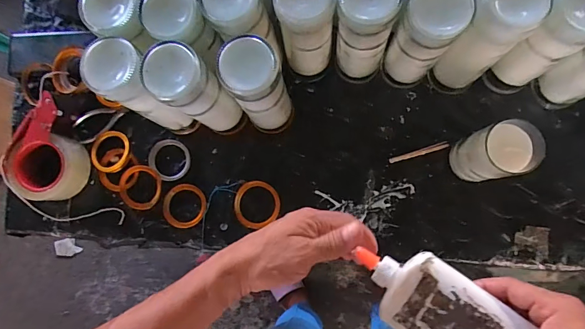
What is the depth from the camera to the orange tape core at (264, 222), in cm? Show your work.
Edges: (256, 180), (256, 229)
Real span parallel to the image plane ~ 7.7 cm
Span in pixels = 229 - 180 = 49 px
Focal length ~ 370 px
Distance from the camera = focal length * real span / span in pixels = 370 * 7.7 / 49 = 58.1 cm
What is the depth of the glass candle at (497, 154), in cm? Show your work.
Edges: (448, 159), (545, 141)
Real span parallel to the image plane ~ 13.2 cm
Span in pixels = sqrt((545 - 448)**2 + (159 - 141)**2) = 99 px
Distance from the camera = focal length * real span / span in pixels = 370 * 13.2 / 99 = 49.3 cm
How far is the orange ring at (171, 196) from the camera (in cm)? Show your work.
Edges: (184, 183), (184, 228)
Real span parallel to the image plane ~ 7.1 cm
Span in pixels = 228 - 183 = 45 px
Distance from the camera = focal length * real span / span in pixels = 370 * 7.1 / 45 = 58.4 cm
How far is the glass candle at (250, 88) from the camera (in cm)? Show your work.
Edges: (238, 36), (270, 131)
Real span parallel to the image plane ~ 13.6 cm
Span in pixels = sqrt((270 - 238)**2 + (131 - 36)**2) = 100 px
Distance from the camera = focal length * real span / span in pixels = 370 * 13.6 / 100 = 50.3 cm
